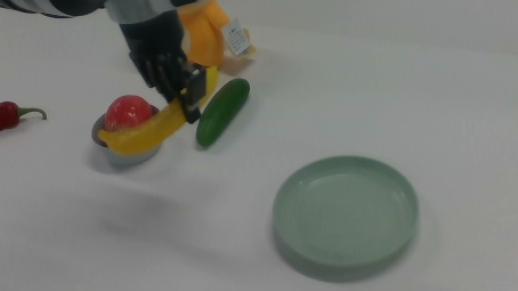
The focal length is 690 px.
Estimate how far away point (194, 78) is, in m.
0.857
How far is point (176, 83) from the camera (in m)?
0.902
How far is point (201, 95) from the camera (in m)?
0.900
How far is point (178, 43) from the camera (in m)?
0.862
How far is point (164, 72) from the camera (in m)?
0.880
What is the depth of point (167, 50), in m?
0.853
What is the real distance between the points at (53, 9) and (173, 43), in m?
0.181
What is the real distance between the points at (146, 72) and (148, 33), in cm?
11.8
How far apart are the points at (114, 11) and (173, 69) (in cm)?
10.8
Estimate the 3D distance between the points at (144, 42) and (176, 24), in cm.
4.6
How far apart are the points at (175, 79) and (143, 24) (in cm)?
9.2
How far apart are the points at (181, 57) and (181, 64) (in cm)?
1.0
